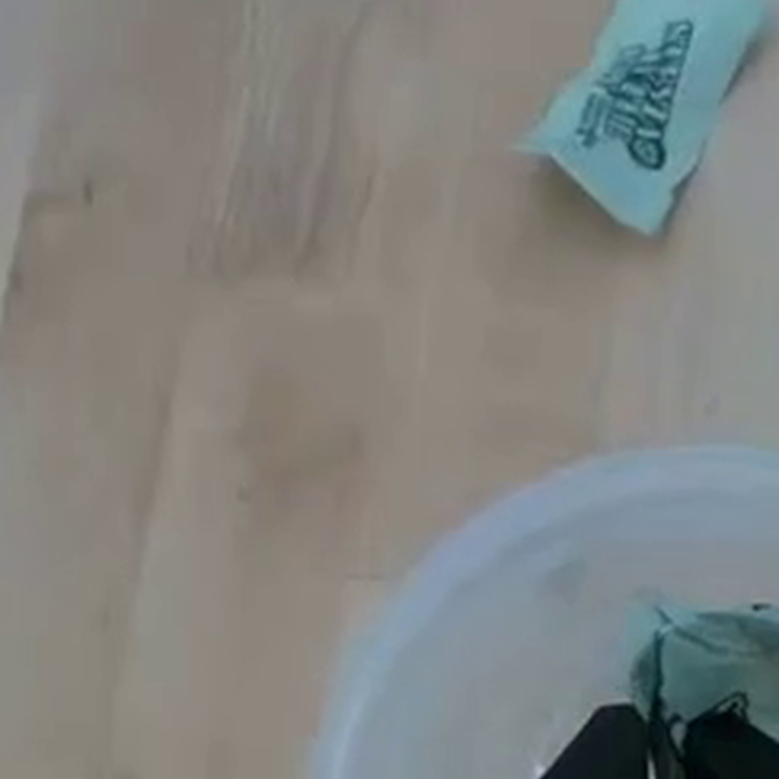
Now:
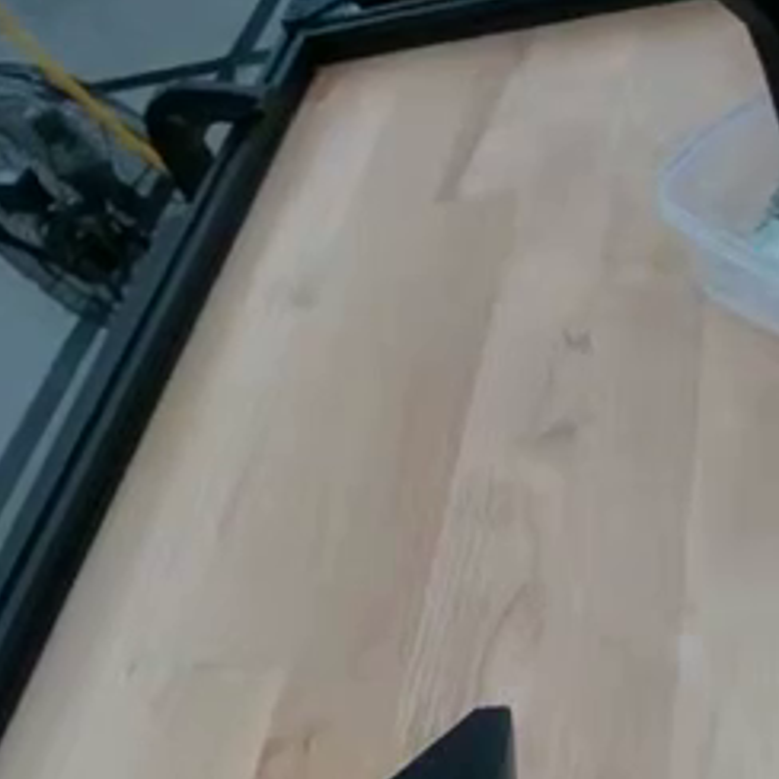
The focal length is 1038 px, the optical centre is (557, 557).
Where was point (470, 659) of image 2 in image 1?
[323, 63]
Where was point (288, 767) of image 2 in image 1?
[65, 228]
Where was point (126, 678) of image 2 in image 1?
out of view
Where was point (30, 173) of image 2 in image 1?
out of view
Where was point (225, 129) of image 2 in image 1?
out of view
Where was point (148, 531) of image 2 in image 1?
out of view
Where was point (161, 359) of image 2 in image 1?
out of view
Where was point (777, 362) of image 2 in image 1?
out of view
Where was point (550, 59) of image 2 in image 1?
out of view
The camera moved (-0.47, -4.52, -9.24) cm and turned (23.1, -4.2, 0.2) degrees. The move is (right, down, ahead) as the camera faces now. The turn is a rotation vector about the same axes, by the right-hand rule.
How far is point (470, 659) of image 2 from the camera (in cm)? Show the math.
Match in image 1: (323, 63)
Lens distortion: small
Without the rotation = (323, 63) rotated by (-23.1, 4.2, -0.2) degrees = (420, 518)
Disparity in y = 518 − 659 = -141 px
Pixels from centre = 518 − 557 = -39 px
Depth = (focal length × move down − pixels from centre × move ahead) / disparity = (1038 × (-4.52) − (-39) × (-9.24)) / (-141) = (-4691.76 − 360.36) / (-141) = -5052.12 / (-141) = 35.8 cm
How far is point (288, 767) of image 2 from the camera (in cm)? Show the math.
Match in image 1: (65, 228)
Lens distortion: small
Without the rotation = (65, 228) rotated by (-23.1, 4.2, -0.2) degrees = (173, 662)
Disparity in x = 173 − 288 = -115 px
Pixels from centre = 173 − 557 = -384 px
Depth = (focal length × move right − pixels from centre × move ahead) / disparity = (1038 × (-0.47) − (-384) × (-9.24)) / (-115) = (-487.86 − 3548.16) / (-115) = -4036.02 / (-115) = 35.1 cm
